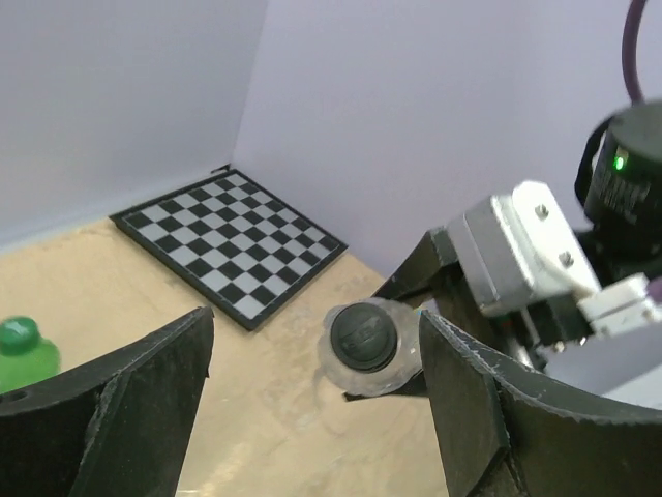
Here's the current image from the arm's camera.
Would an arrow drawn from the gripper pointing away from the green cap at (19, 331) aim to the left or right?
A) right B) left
A

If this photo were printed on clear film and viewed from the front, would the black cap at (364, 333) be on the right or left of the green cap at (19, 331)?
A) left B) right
B

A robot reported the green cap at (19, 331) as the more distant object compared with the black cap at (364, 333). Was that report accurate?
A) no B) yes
B

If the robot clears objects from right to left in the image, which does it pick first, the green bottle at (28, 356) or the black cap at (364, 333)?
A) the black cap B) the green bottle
A

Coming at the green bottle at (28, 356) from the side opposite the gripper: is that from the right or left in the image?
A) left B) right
A

